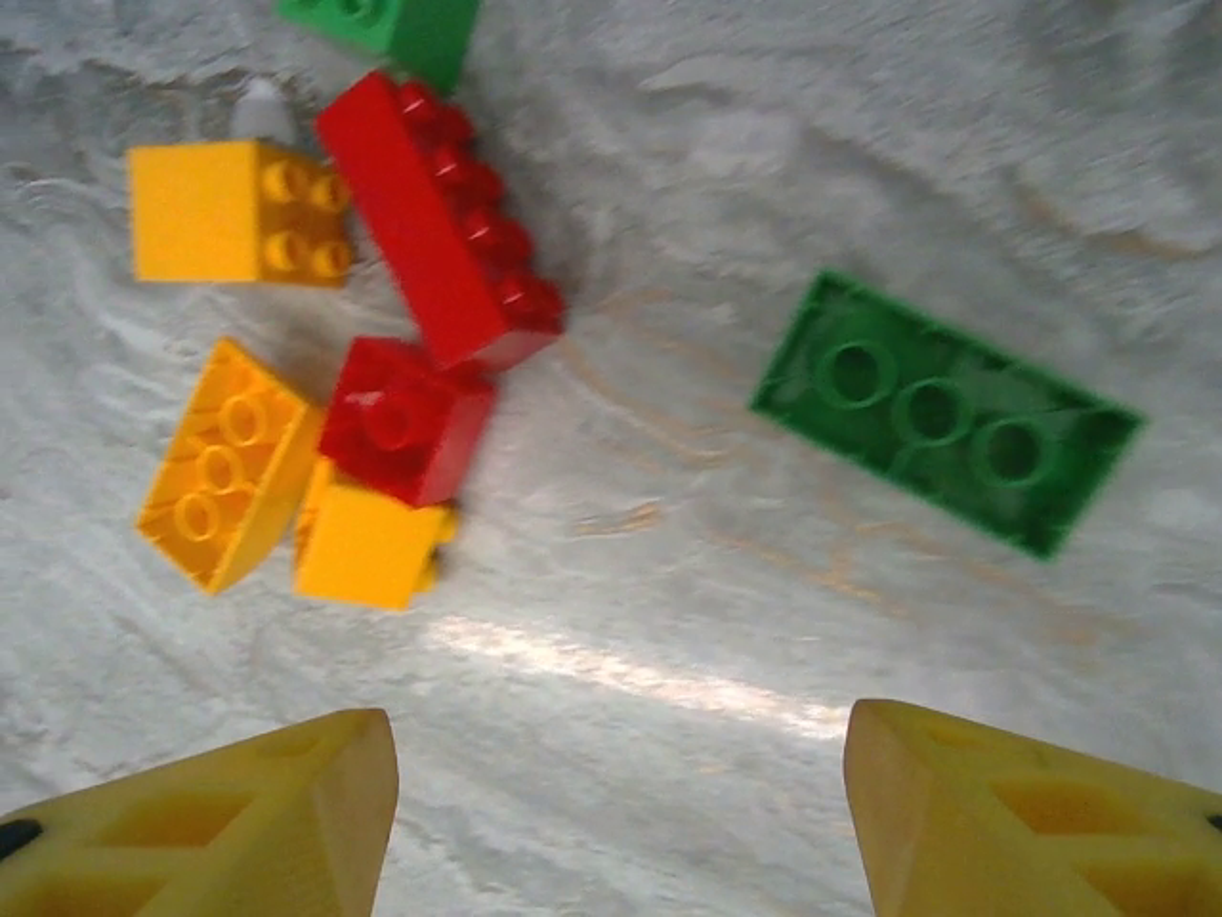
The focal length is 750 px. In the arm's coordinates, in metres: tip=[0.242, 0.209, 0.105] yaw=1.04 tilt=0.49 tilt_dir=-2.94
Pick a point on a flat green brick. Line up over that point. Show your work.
Flat green brick: pixel (946, 411)
Spot straight below the gripper: (746, 575)
Offset right in the image ≈ 0.042 m
Offset up in the image ≈ 0.040 m
Image right, in the arm's axes = (cos(yaw), sin(yaw)) = (cos(1.04), sin(1.04)) = (0.506, 0.862)
Image up, in the arm's axes = (-sin(yaw), cos(yaw)) = (-0.862, 0.506)
Move = offset right × image right + offset up × image up = 0.042 × (0.506, 0.862) + 0.040 × (-0.862, 0.506) = (-0.013, 0.056) m
Target = tip + move = (0.242, 0.209) + (-0.013, 0.056) = (0.229, 0.265) m
Length of the move = √((-0.013)² + 0.056²) = 0.057 m
Already lined up (within 0.02 m)? 0.057 ≥ 0.02, so no
